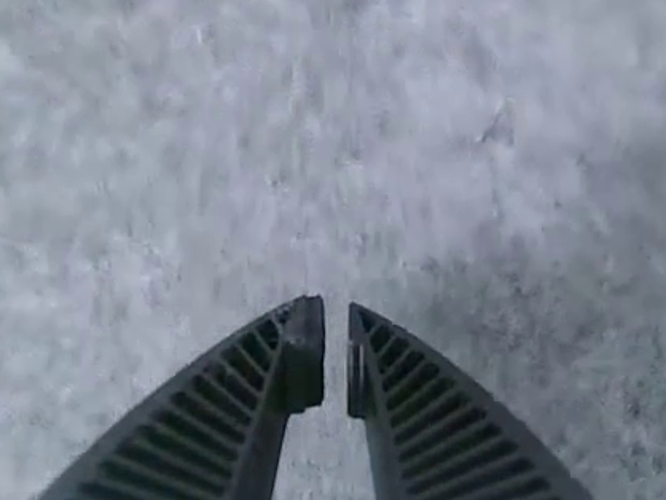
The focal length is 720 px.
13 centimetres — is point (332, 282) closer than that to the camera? Nope
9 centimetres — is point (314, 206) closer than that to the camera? Nope
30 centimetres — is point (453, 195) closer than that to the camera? Yep
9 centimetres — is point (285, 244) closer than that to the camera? Nope
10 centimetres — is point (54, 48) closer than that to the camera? Nope
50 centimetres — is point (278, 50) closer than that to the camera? Yep
